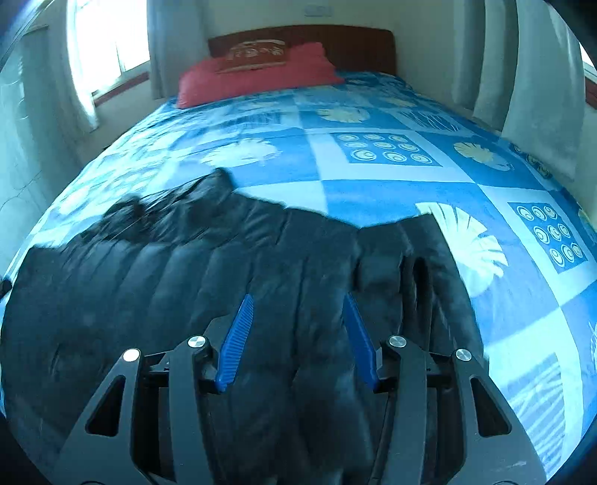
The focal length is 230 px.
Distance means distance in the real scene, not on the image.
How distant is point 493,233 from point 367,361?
0.254 metres

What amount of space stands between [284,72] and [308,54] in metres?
0.235

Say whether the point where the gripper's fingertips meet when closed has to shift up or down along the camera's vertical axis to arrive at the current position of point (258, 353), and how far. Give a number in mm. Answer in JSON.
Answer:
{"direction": "down", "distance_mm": 35}

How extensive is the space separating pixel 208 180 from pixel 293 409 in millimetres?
250

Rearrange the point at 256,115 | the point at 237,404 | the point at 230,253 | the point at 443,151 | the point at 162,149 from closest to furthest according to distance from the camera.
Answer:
the point at 237,404
the point at 230,253
the point at 443,151
the point at 162,149
the point at 256,115

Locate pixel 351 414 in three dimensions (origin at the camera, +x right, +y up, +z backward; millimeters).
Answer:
(30, -101, -103)

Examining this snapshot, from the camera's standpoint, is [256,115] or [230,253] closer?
[230,253]

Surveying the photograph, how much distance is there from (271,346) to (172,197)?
231mm

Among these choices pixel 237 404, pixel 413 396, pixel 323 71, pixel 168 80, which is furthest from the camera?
pixel 168 80

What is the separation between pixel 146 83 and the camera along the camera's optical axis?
42.47 inches

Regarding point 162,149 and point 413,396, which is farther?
point 162,149

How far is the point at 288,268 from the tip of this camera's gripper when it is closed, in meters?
0.050

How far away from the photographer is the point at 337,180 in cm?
28.3

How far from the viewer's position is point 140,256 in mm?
189

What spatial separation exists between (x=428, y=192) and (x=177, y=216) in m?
0.303

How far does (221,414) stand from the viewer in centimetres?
10.3

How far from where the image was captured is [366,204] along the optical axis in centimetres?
24.7

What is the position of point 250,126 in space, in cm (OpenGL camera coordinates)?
(-11.3, 26.6, -47.9)

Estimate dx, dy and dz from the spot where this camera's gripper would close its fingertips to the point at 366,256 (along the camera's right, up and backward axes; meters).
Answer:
(0.053, 0.024, -0.049)

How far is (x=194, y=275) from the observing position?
174 millimetres

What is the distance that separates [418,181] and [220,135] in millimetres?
412

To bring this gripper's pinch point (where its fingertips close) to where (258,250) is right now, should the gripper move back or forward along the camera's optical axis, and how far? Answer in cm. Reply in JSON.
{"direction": "forward", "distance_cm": 6.0}

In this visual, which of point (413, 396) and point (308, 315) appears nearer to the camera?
point (413, 396)

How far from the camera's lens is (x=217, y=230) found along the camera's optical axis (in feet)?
0.695

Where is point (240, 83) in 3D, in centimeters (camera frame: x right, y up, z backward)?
(-26.1, 70.8, -83.7)

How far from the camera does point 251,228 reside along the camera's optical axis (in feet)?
0.686

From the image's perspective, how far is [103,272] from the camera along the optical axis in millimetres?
177
